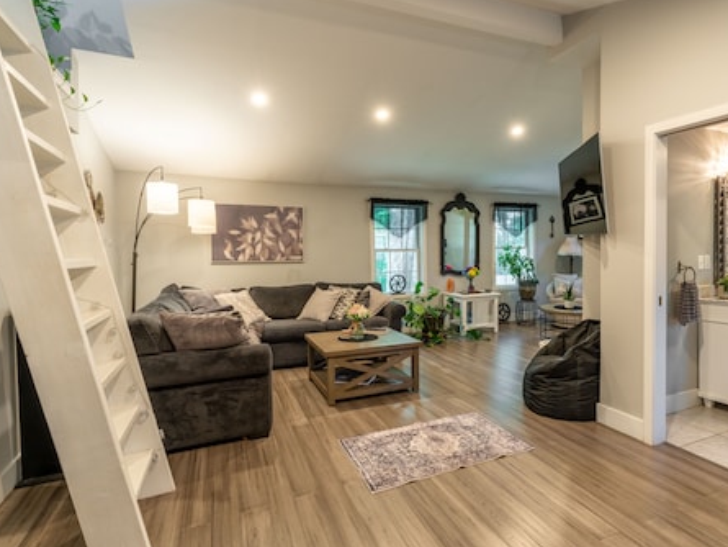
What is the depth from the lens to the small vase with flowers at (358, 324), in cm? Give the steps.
Opposite edges: (359, 303), (354, 340)
True size across the view: about 33.9 cm
Size in the image = sqrt((359 - 354)^2 + (340 - 303)^2) = 37 px
Focal length: about 420 px
Distance from the camera = focal length * true size / size in the image = 420 * 33.9 / 37 = 384.8 cm
